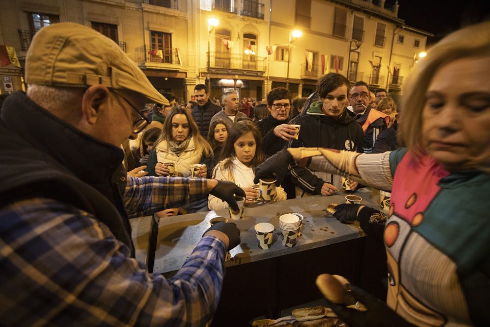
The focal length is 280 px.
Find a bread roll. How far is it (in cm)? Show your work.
Pixel: (334, 289)
Edge pixels: (318, 276), (352, 304)
Span in the image = √((352 − 318)² + (304 − 276)²) = 44 px
Physical span ≈ 11.4 cm
Depth = focal length × physical span ÷ span in the image = 280 × 11.4 ÷ 44 = 72.5 cm
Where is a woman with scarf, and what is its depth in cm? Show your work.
Pixel: (181, 151)
Edge pixels: (172, 109), (193, 212)
Span in the image = √((193 − 172)² + (212 − 109)²) = 105 px
Physical span ≈ 72.3 cm
Depth = focal length × physical span ÷ span in the image = 280 × 72.3 ÷ 105 = 192.8 cm
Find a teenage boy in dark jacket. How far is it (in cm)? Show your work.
Pixel: (326, 133)
Edge pixels: (311, 194), (340, 74)
Span in the image = √((340 − 311)² + (194 − 74)²) = 123 px
Physical span ≈ 71.2 cm
Depth = focal length × physical span ÷ span in the image = 280 × 71.2 ÷ 123 = 162.1 cm
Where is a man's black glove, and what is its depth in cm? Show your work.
Pixel: (228, 232)
Edge pixels: (215, 223), (239, 241)
Span in the image = √((239 − 215)² + (241 − 223)²) = 30 px
Physical span ≈ 9.2 cm
Depth = focal length × physical span ÷ span in the image = 280 × 9.2 ÷ 30 = 85.9 cm
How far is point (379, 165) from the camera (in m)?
0.908
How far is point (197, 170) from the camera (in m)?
1.541
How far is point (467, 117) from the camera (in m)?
0.635
